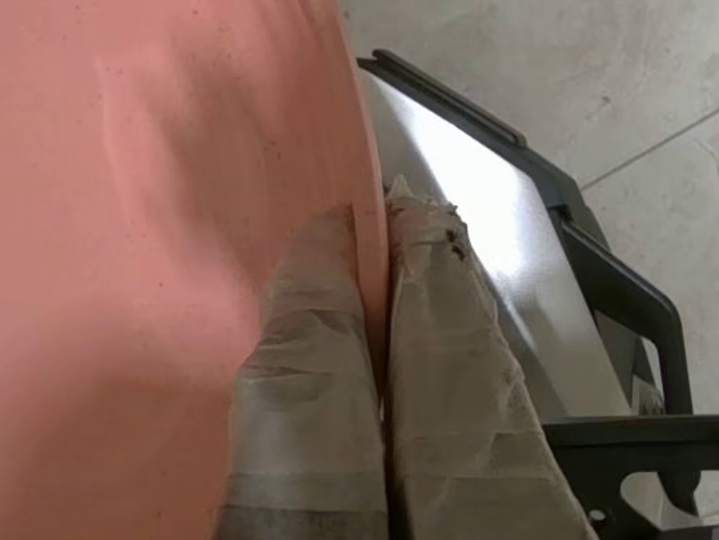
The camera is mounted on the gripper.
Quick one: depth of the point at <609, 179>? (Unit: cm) Approximately 79.5 cm
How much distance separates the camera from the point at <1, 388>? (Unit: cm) Approximately 20.1 cm
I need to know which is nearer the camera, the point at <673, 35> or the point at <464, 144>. The point at <464, 144>
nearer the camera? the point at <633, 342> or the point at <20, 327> The point at <20, 327>
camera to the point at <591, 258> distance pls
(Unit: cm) Approximately 59.4 cm
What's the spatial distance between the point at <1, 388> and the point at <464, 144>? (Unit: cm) Approximately 43.0 cm
